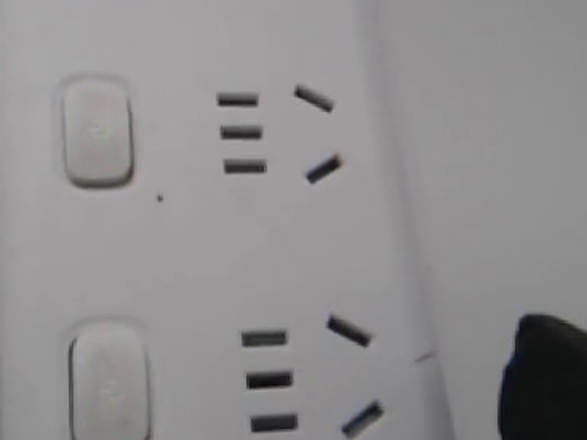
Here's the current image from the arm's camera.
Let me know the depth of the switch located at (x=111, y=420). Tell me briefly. I'd say 11.5 cm.
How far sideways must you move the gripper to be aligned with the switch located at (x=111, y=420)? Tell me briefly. Approximately 1.3 cm to the left.
